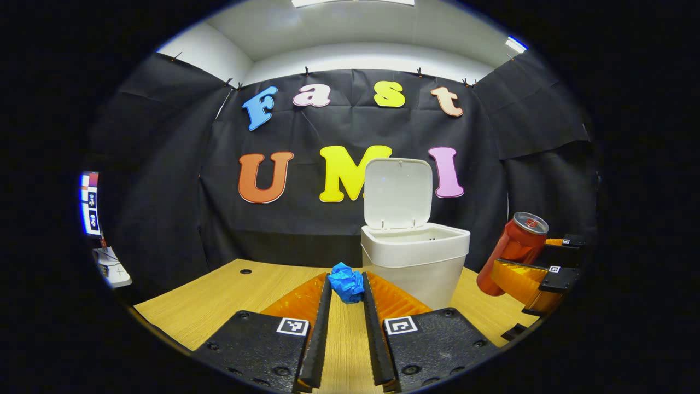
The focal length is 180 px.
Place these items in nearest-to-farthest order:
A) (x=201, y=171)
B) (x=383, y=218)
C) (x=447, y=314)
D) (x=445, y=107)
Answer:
(x=447, y=314) → (x=383, y=218) → (x=201, y=171) → (x=445, y=107)

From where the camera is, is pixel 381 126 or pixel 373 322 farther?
pixel 381 126

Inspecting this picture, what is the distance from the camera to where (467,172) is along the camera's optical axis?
73.2cm

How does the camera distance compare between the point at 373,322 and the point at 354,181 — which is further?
the point at 354,181

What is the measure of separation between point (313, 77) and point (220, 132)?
65.7 cm

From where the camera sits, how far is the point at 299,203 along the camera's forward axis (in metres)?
0.710

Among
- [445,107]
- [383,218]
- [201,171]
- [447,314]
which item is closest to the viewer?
[447,314]

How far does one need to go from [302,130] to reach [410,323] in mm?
871

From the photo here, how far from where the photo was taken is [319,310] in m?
0.086

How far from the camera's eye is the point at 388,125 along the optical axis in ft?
2.573

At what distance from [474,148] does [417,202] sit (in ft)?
2.308

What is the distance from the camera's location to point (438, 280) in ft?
0.755

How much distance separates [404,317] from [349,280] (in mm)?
70

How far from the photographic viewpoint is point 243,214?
2.233 ft

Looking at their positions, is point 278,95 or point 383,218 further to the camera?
point 278,95

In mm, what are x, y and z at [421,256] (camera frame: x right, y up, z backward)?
(104, -87, -222)

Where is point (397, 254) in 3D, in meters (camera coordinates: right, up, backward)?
(0.069, -0.082, -0.224)

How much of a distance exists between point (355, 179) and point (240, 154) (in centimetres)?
58.2

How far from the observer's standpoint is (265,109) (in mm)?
753

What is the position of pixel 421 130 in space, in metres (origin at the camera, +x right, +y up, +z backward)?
(0.374, 0.413, -0.764)

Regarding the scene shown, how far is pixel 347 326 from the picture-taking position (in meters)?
0.312

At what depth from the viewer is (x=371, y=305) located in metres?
0.092

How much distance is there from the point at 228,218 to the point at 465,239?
86.0 cm
